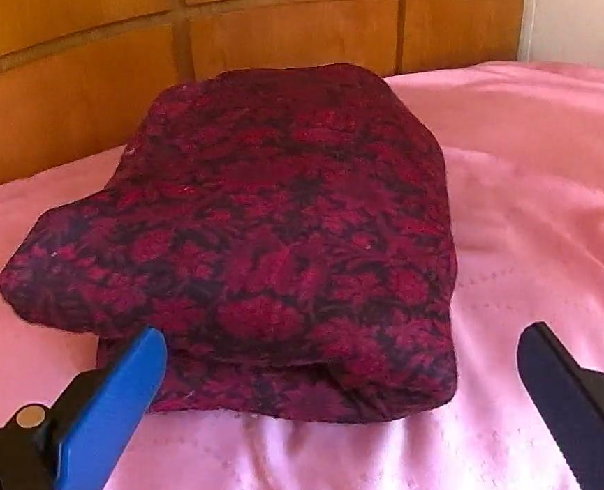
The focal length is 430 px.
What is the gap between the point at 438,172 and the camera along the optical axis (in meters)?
0.254

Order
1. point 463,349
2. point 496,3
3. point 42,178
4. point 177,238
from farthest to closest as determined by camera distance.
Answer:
point 496,3 → point 42,178 → point 463,349 → point 177,238

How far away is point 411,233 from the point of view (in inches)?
8.54

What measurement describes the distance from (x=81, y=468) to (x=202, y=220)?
0.476ft

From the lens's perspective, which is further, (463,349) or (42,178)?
(42,178)

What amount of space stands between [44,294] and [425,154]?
23.5 cm

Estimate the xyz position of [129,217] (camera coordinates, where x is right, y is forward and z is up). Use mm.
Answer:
(-87, 205, 13)

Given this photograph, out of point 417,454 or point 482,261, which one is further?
point 482,261

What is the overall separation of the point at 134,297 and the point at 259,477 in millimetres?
120

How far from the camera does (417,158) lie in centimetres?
24.9

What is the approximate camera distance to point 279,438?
0.233 metres

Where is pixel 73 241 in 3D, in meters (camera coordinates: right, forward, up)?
(-0.116, 0.198, 0.000)

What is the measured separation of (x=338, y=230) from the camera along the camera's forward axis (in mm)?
207

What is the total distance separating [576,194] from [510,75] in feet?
1.111

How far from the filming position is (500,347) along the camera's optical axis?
26.3 cm

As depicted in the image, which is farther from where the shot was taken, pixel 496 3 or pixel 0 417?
pixel 496 3

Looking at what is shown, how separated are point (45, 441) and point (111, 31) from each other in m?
0.579

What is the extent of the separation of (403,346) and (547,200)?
264mm

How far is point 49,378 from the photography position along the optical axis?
251 mm

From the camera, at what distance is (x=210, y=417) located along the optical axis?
244 millimetres

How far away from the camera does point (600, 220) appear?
1.079 ft

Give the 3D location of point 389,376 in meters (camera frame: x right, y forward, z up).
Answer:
(0.041, 0.195, -0.063)

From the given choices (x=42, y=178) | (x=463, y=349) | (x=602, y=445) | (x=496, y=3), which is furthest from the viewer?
(x=496, y=3)
